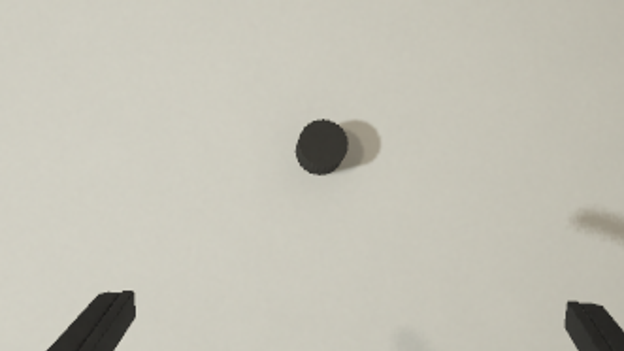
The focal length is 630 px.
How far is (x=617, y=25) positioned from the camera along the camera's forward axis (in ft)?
1.054

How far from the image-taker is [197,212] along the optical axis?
267 mm

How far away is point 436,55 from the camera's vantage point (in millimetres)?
302

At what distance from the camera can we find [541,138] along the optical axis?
0.297 m

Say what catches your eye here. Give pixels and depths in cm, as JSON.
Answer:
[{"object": "cap", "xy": [321, 146], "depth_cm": 26.7}]

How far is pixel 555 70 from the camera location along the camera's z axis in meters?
0.308

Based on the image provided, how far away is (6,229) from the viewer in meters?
0.256

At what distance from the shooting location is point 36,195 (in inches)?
10.26

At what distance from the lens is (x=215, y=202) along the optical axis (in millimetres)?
269
